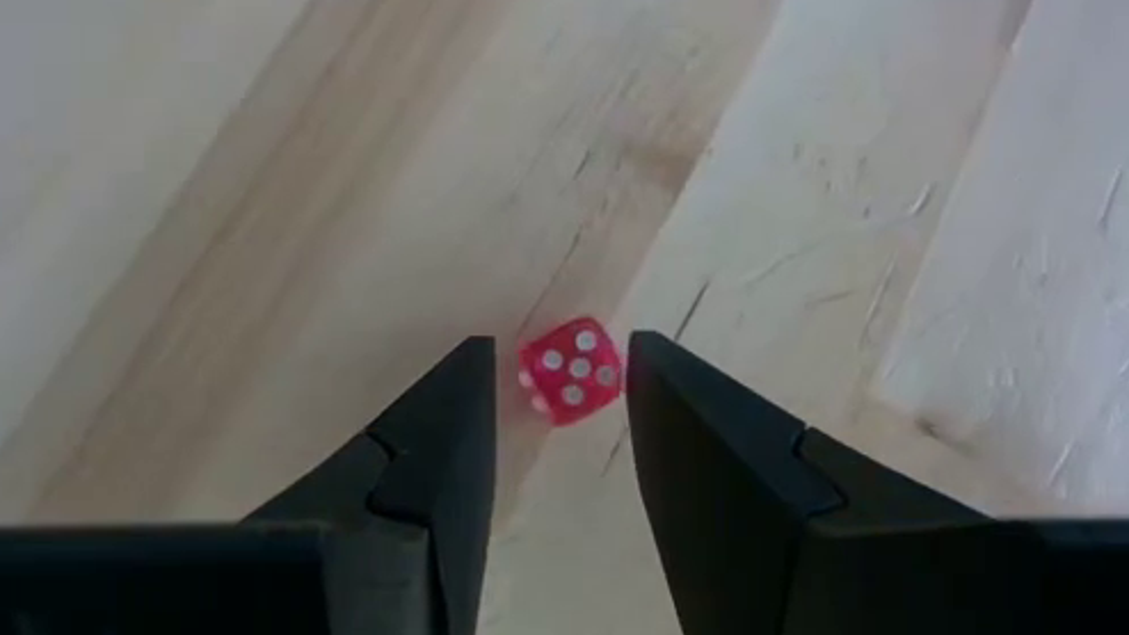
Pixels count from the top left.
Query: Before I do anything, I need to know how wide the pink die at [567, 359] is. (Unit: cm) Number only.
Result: 1.5
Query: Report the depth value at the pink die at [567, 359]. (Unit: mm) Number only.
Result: 115
